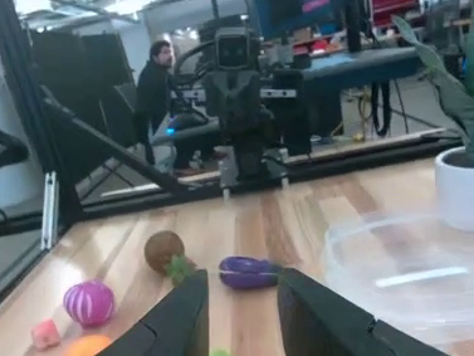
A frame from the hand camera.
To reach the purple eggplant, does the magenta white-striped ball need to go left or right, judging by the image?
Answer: right
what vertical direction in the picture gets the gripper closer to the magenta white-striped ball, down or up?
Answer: down
